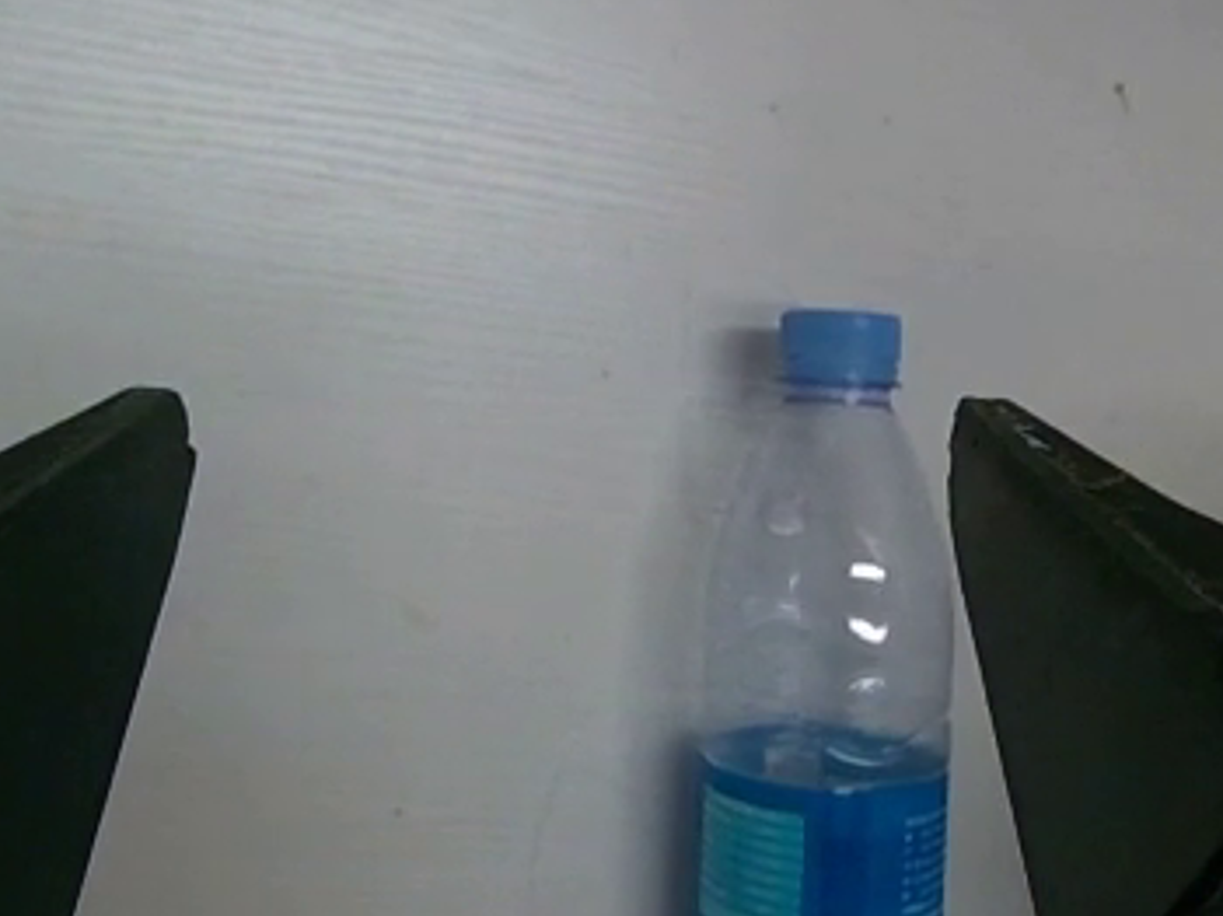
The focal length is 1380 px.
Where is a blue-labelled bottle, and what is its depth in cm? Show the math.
Pixel: (833, 582)
Edge pixels: (705, 702), (950, 709)
Apparent span = sqrt((950 - 705)^2 + (709 - 702)^2) = 245 px
Physical span ≈ 6.2 cm
Depth = focal length * physical span / apparent span = 1380 * 6.2 / 245 = 34.9 cm
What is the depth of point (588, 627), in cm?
37.2
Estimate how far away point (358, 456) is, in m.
0.353
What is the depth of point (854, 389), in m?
0.356
